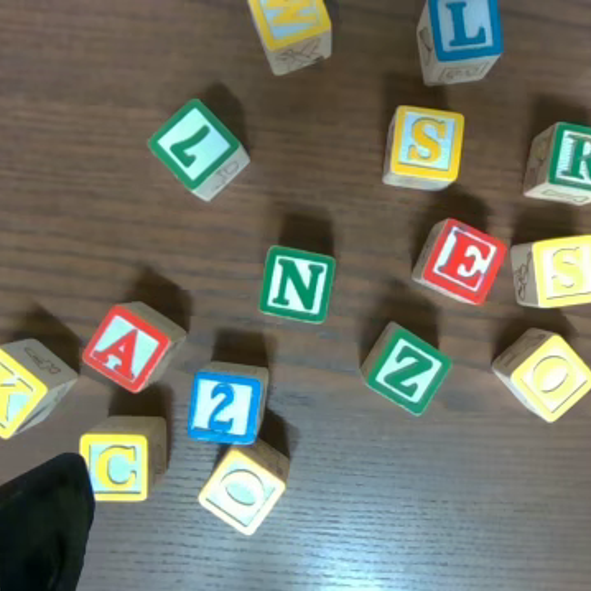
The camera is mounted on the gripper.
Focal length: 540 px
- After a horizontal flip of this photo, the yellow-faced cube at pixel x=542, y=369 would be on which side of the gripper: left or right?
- left
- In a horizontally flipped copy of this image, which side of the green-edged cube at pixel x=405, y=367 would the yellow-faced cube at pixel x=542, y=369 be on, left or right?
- left
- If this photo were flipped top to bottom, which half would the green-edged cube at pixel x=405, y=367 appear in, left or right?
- right
